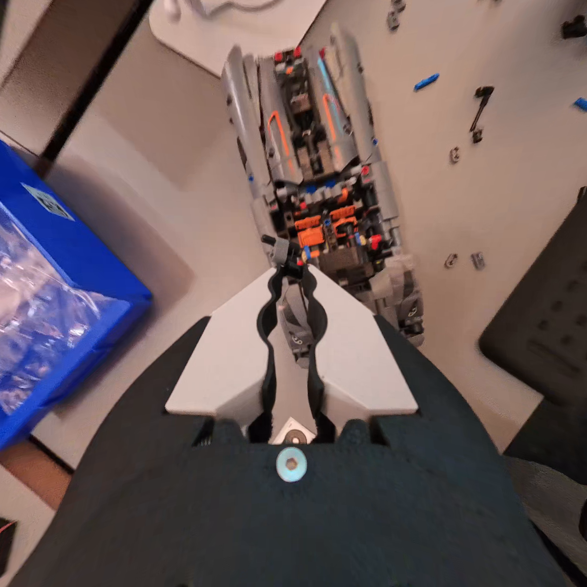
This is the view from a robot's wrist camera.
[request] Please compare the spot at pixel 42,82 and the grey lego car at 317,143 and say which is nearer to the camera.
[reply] The grey lego car at 317,143.
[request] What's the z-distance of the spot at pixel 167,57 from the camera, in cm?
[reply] Approx. 27.9 cm.
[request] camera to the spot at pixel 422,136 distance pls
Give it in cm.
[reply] Approx. 25.4 cm.
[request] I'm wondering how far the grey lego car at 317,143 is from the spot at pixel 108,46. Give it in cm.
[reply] Approx. 30.3 cm.
